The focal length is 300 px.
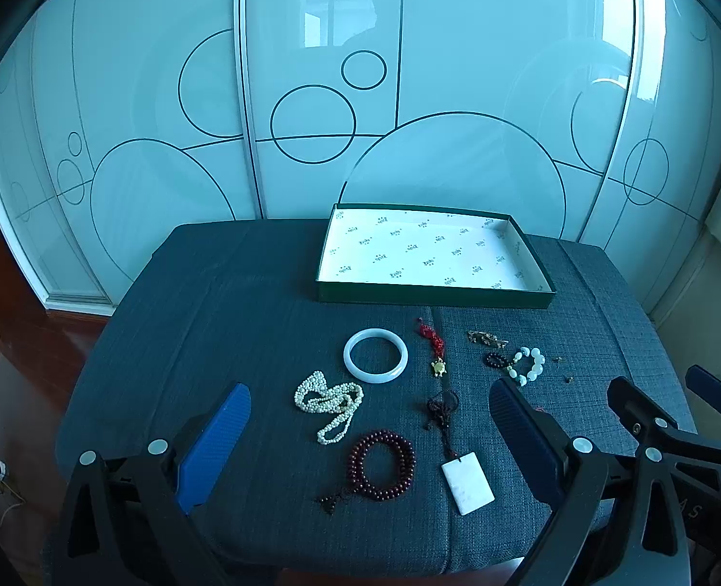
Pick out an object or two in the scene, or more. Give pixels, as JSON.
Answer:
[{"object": "white bangle", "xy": [376, 356]}]

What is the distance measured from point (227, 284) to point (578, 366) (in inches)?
19.81

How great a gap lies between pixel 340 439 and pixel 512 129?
1.786 ft

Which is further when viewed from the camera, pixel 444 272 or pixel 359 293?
pixel 444 272

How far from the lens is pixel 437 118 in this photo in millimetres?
424

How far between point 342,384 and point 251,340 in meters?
0.125

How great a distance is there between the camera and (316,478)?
0.726 ft

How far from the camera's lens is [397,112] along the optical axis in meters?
0.424

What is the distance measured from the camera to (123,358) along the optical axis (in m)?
0.301

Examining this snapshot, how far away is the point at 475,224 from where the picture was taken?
0.509 meters

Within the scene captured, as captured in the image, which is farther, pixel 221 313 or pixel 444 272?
pixel 444 272

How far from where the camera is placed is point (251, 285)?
0.403 metres

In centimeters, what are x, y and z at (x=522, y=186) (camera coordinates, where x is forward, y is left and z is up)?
(49.0, -31.7, 21.3)

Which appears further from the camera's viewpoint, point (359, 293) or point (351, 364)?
point (359, 293)

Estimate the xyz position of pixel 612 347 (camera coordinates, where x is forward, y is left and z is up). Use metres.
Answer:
(0.313, -0.376, -0.079)

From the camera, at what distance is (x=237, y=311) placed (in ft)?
1.199

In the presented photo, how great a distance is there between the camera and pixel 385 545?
176 mm

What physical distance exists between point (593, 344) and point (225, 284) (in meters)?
0.548
